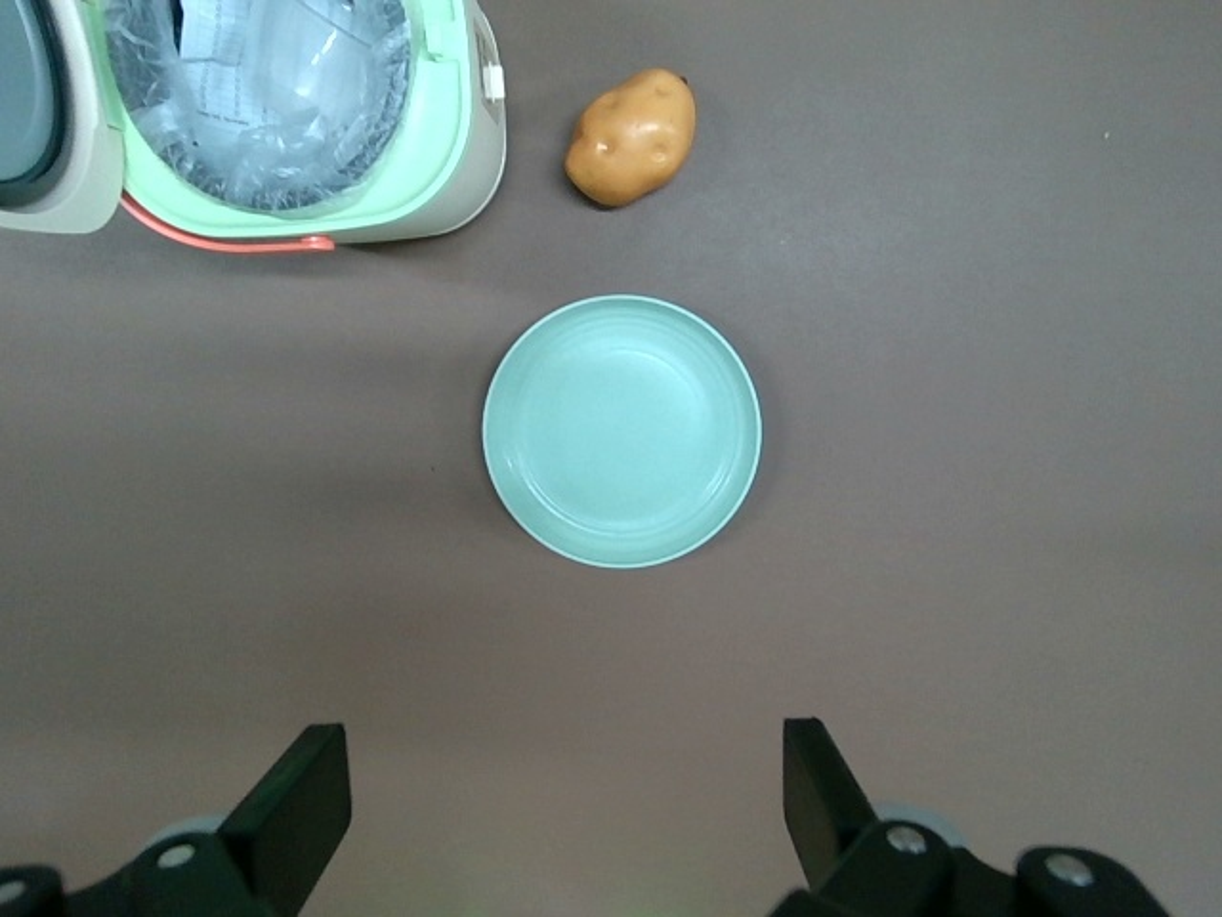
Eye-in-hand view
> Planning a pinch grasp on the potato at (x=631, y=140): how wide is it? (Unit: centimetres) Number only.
9.1
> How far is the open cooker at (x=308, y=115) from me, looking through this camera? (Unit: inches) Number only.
13.7
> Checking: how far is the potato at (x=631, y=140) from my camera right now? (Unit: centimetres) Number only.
45.1
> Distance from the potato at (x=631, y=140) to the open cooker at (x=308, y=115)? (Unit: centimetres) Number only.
19.0
